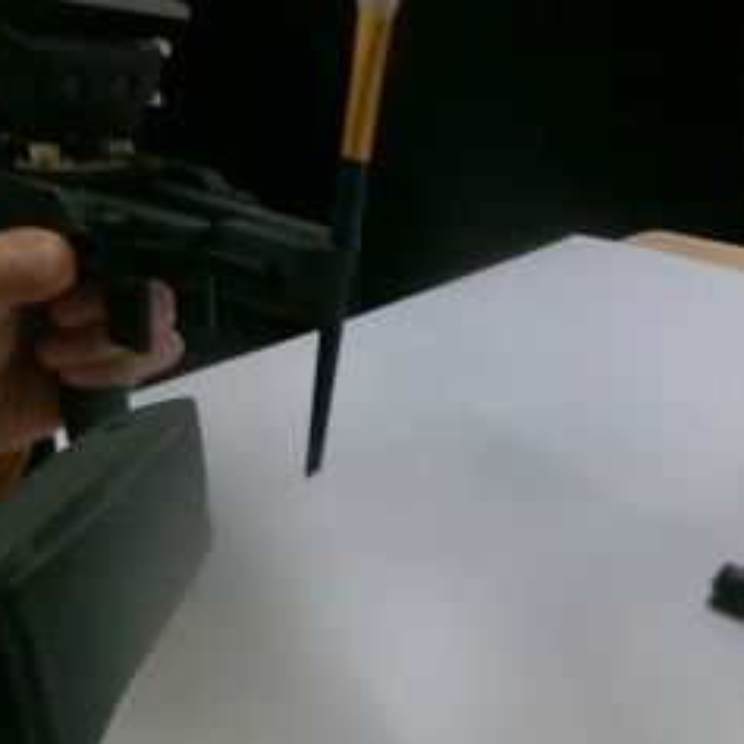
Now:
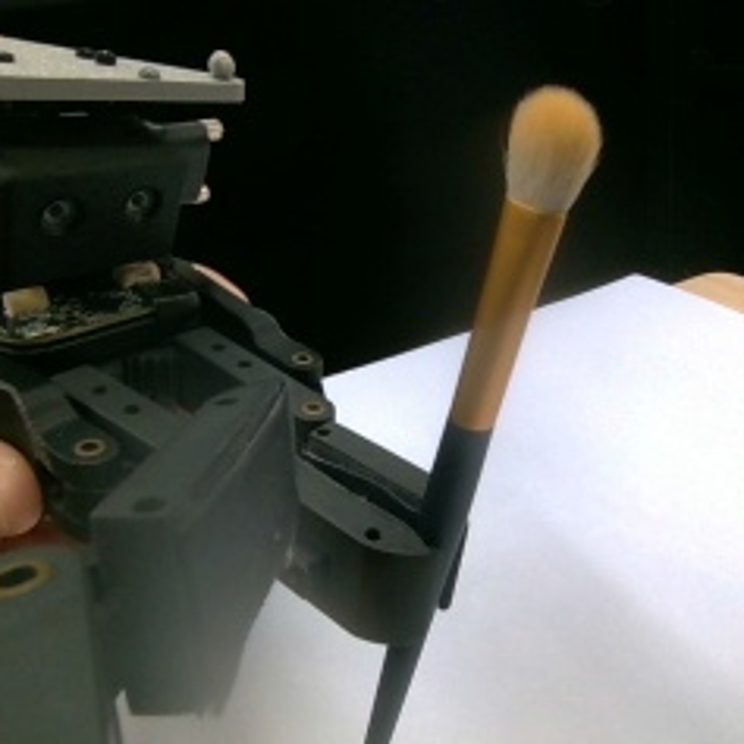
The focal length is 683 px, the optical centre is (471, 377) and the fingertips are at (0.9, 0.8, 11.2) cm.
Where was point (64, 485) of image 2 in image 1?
[97, 241]
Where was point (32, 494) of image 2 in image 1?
[71, 257]
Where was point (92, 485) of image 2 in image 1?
[117, 237]
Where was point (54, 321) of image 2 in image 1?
[67, 164]
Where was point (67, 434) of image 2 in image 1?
[97, 209]
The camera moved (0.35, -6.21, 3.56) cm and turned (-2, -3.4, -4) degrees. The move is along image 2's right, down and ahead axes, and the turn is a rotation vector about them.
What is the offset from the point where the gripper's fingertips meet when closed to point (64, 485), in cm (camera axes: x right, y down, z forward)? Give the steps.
Same point in image 1: (97, 241)
Lens distortion: small
With the camera's turn undone = (97, 241) rotated by (2, 3.4, 4) degrees = (156, 197)
Disparity in y = 197 - 485 = -288 px
Pixels from centre = 197 - 377 = -180 px
Depth = (focal length * move down - pixels from centre * move ahead) / disparity = (683 * (-6.21) - (-180) * 3.56) / (-288) = (-4241.43 - (-640.8)) / (-288) = -3600.63 / (-288) = 12.5 cm
Right of the camera = (x - centre x) * depth / focal length = (64 - 471) * 12.5 / 683 = -7.4 cm
Down from the camera = (y - centre y) * depth / focal length = (485 - 377) * 12.5 / 683 = 2.0 cm
From the fingertips = (right, down, depth) - fingertips = (-7.4, 2.0, 12.5) - (0.9, 0.8, 11.2) = (-8.3, 1.2, 1.3) cm
Between the fingers? no
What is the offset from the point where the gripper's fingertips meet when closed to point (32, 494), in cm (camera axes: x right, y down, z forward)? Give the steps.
Same point in image 1: (71, 257)
Lens distortion: small
With the camera's turn undone = (71, 257) rotated by (2, 3.4, 4) degrees = (131, 211)
Disparity in y = 211 - 494 = -283 px
Pixels from centre = 211 - 377 = -166 px
Depth = (focal length * move down - pixels from centre * move ahead) / disparity = (683 * (-6.21) - (-166) * 3.56) / (-283) = (-4241.43 - (-590.96)) / (-283) = -3650.47 / (-283) = 12.9 cm
Right of the camera = (x - centre x) * depth / focal length = (32 - 471) * 12.9 / 683 = -8.3 cm
Down from the camera = (y - centre y) * depth / focal length = (494 - 377) * 12.9 / 683 = 2.2 cm
From the fingertips = (right, down, depth) - fingertips = (-8.3, 2.2, 12.9) - (0.9, 0.8, 11.2) = (-9.2, 1.4, 1.7) cm
Between the fingers? no
